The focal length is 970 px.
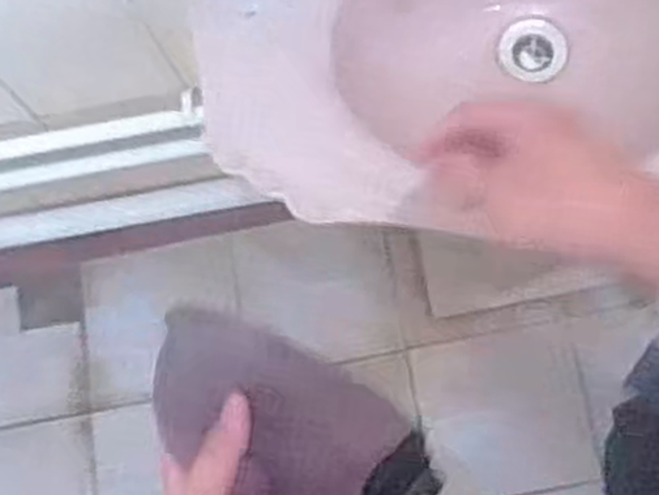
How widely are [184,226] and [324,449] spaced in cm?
99.7

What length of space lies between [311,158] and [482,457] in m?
0.748

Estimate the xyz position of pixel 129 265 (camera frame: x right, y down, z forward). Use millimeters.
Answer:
(-290, 29, 1485)

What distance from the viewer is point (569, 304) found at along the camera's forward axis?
55.32 inches

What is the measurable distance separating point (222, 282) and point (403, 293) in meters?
0.272

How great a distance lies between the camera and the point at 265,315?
4.824 ft

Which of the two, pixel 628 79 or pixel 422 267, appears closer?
pixel 628 79

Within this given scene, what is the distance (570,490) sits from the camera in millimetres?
1381

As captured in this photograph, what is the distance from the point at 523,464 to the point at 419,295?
29.7 cm

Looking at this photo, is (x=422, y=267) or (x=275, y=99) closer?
(x=275, y=99)

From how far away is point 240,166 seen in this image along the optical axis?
82.6cm

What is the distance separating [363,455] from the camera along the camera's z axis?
474 mm

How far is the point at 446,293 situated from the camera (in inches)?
57.46

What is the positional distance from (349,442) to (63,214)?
1.059m

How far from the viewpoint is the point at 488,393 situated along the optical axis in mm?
1424

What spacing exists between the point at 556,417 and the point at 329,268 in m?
0.406

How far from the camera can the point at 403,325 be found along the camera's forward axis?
4.854 ft

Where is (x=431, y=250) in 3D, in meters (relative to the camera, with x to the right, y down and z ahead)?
(0.159, 0.005, 1.458)

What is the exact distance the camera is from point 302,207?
804mm

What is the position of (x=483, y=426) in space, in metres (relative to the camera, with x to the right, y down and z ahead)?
(0.234, 0.268, 1.421)
